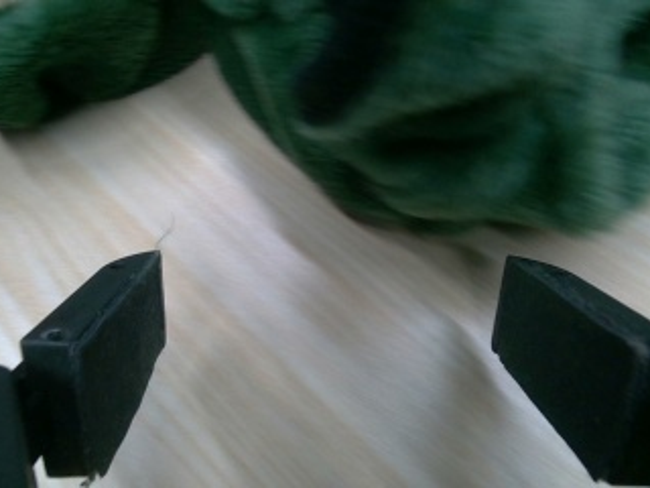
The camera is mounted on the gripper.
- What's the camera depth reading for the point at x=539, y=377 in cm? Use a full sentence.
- The image puts the point at x=539, y=377 at a depth of 8.2 cm.
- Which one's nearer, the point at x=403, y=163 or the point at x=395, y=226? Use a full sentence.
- Comparing the point at x=403, y=163 with the point at x=395, y=226, the nearer to the camera is the point at x=403, y=163.
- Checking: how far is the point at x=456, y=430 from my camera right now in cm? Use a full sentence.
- Measured from the camera, the point at x=456, y=430 is 10.6 cm away.
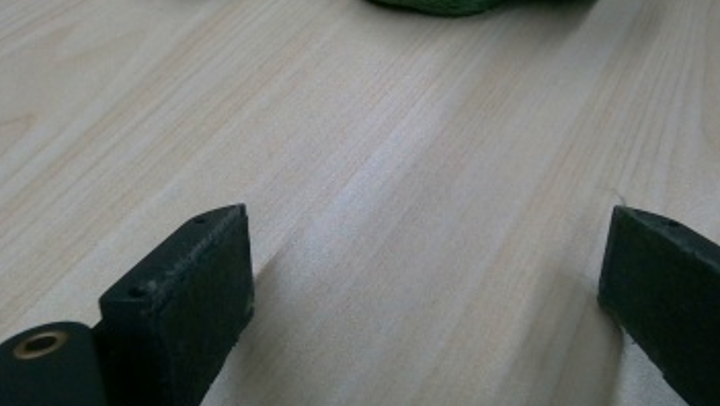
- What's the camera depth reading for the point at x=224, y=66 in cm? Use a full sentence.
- The image puts the point at x=224, y=66 at a depth of 13.8 cm.
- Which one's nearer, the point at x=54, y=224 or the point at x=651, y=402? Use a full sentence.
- Comparing the point at x=54, y=224 with the point at x=651, y=402, the nearer to the camera is the point at x=651, y=402.
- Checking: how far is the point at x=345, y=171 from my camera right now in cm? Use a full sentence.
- Measured from the camera, the point at x=345, y=171 is 11.8 cm away.
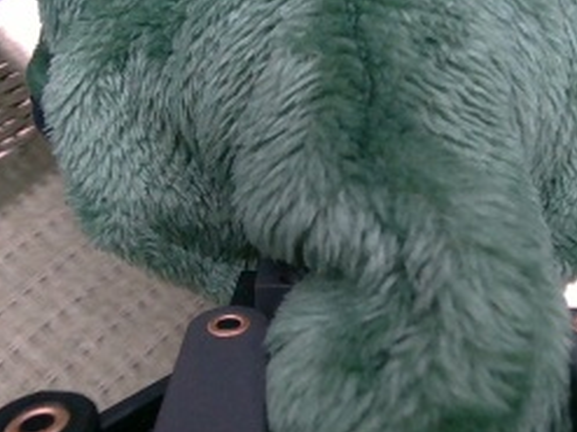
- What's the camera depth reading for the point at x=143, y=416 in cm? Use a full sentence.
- The image puts the point at x=143, y=416 at a depth of 7.3 cm.
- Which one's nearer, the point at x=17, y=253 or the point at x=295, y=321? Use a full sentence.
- Comparing the point at x=17, y=253 with the point at x=295, y=321, the nearer to the camera is the point at x=295, y=321.
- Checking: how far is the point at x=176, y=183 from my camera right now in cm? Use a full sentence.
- Measured from the camera, the point at x=176, y=183 is 9.7 cm away.
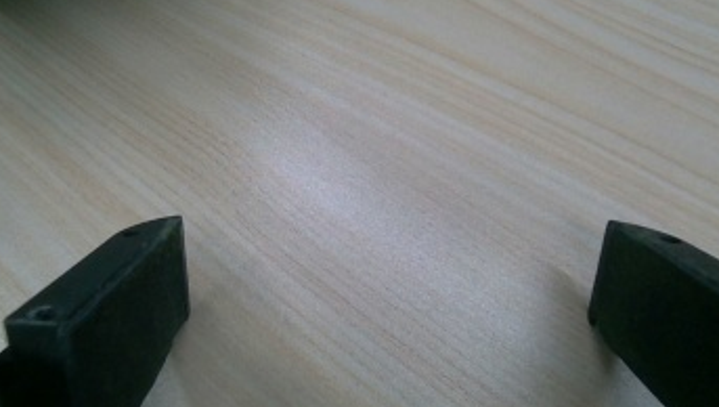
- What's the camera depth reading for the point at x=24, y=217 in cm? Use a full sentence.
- The image puts the point at x=24, y=217 at a depth of 10.9 cm.
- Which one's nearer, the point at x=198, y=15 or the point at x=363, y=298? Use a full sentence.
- Comparing the point at x=198, y=15 with the point at x=363, y=298, the nearer to the camera is the point at x=363, y=298.
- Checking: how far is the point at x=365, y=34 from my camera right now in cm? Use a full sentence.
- Measured from the camera, the point at x=365, y=34 is 14.0 cm away.
